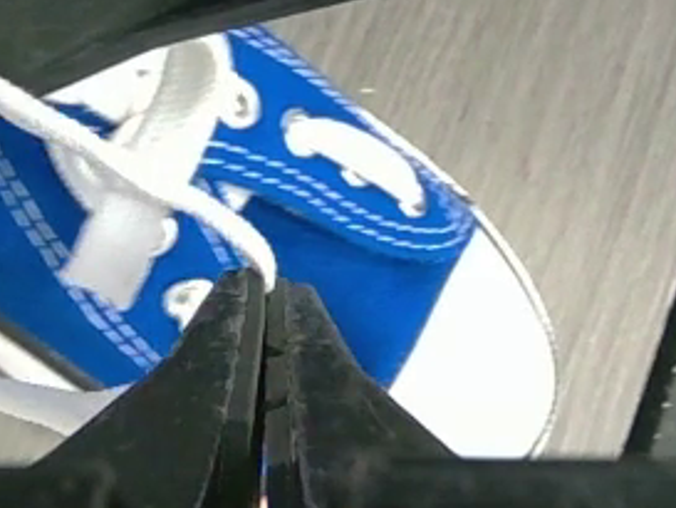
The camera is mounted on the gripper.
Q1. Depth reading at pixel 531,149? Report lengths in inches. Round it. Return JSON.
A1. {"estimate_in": 12}

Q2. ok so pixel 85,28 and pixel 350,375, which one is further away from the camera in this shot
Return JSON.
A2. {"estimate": "pixel 85,28"}

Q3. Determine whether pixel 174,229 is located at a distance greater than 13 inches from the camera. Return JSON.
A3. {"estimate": false}

